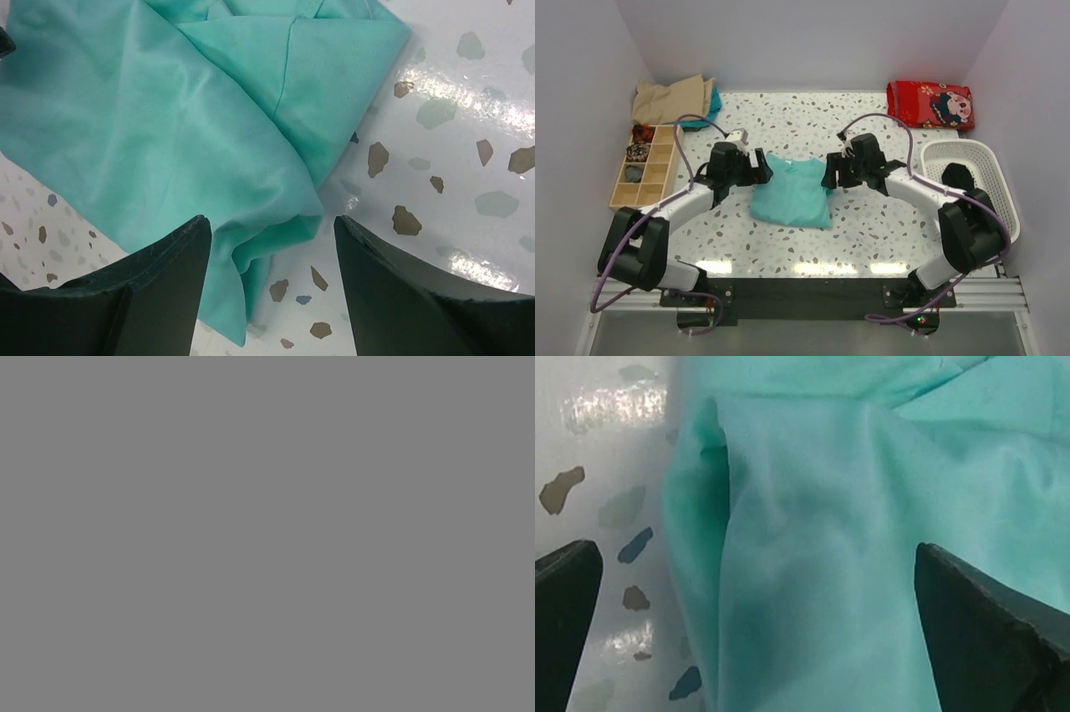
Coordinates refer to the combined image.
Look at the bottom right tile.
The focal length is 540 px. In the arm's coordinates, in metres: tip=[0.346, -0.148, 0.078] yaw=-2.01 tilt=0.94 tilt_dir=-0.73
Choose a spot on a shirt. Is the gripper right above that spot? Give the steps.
Shirt: at (888, 532)
Spot straight below the gripper: (731, 546)
Error right in the image ≈ 0.065 m
Error up in the image ≈ 0.002 m
Image right, in the arm's axes = (cos(yaw), sin(yaw)) = (cos(-2.01), sin(-2.01)) = (-0.425, -0.905)
Image up, in the arm's axes = (-sin(yaw), cos(yaw)) = (0.905, -0.425)
Move = error right × image right + error up × image up = 0.065 × (-0.425, -0.905) + 0.002 × (0.905, -0.425) = (-0.026, -0.060) m
Target = tip + move = (0.346, -0.148) + (-0.026, -0.060) = (0.320, -0.208) m
Distance to move = √((-0.026)² + (-0.060)²) = 0.065 m
Lined up (within 0.02 m)? 0.065 ≥ 0.02, so no
